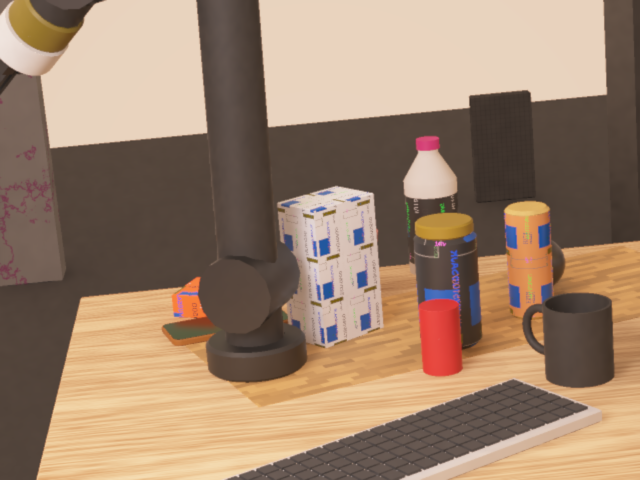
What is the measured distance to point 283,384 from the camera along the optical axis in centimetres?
174.1

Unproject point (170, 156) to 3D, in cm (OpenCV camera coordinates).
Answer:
(-57.5, -32.1, 608.2)

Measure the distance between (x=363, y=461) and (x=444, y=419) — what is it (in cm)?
12.0

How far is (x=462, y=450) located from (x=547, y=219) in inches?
17.78

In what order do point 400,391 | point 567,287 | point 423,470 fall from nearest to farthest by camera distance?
point 423,470 < point 400,391 < point 567,287

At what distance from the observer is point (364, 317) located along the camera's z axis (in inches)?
73.83

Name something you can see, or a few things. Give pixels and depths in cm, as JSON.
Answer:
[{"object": "mug", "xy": [574, 339], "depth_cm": 164.6}, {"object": "jar", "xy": [450, 268], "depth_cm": 176.8}]

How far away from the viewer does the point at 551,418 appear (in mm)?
1543

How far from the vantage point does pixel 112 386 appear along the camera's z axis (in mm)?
1783

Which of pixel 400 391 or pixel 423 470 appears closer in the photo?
pixel 423 470

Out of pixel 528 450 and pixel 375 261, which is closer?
pixel 528 450

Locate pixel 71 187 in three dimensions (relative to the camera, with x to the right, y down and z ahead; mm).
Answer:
(-897, -189, 5705)

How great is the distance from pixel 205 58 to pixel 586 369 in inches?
20.50

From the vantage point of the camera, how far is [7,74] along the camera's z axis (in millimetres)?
1776

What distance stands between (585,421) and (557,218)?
3238 mm

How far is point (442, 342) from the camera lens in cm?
171.3

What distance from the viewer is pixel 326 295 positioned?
183.1 centimetres

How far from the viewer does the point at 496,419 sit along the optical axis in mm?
1552
